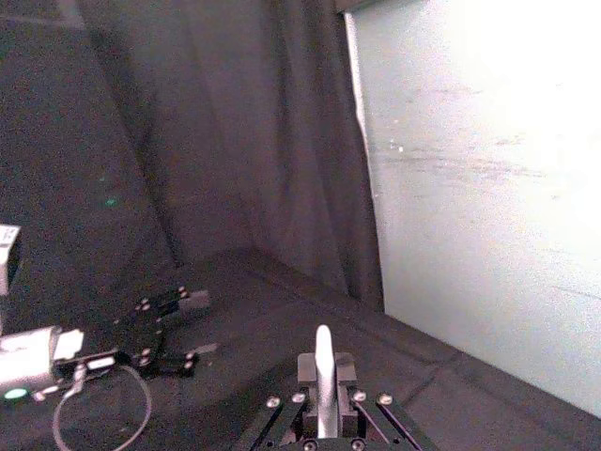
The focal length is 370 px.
Q1. Give me the range from the camera to pixel 34,285. (Unit: meters) Round it.
A1. 0.70 m

Q2. Check whether pixel 174,243 lies at a greater depth than pixel 411,322.
A2. no

Q3. Calculate the distance from pixel 323,136 to pixel 504,420. (Unit: meters) Round it.
A3. 0.63 m

